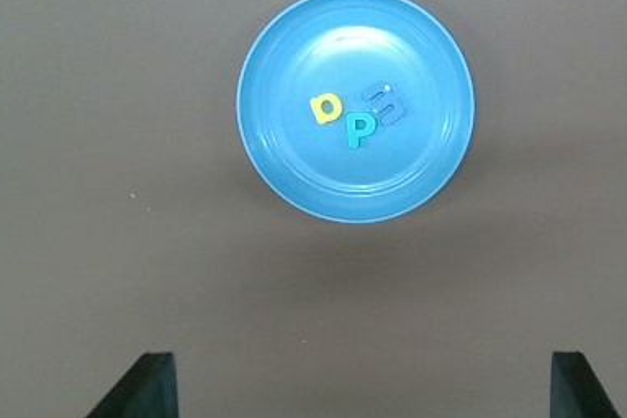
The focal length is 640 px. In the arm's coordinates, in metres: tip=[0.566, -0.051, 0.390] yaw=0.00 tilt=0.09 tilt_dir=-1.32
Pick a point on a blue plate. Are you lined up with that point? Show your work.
Blue plate: at (356, 87)
Where the gripper would land: (384, 119)
Gap right in the image ≈ -0.024 m
Gap up in the image ≈ 0.028 m
Image right, in the arm's axes = (cos(yaw), sin(yaw)) = (cos(0.00), sin(0.00)) = (1.000, 0.000)
Image up, in the arm's axes = (-sin(yaw), cos(yaw)) = (0.000, 1.000)
Move = gap right × image right + gap up × image up = -0.024 × (1.000, 0.000) + 0.028 × (0.000, 1.000) = (-0.024, 0.028) m
Target = tip + move = (0.566, -0.051) + (-0.024, 0.028) = (0.542, -0.023) m
Length of the move = √((-0.024)² + 0.028²) = 0.037 m
Lined up (within 0.02 m)? 0.037 ≥ 0.02, so no
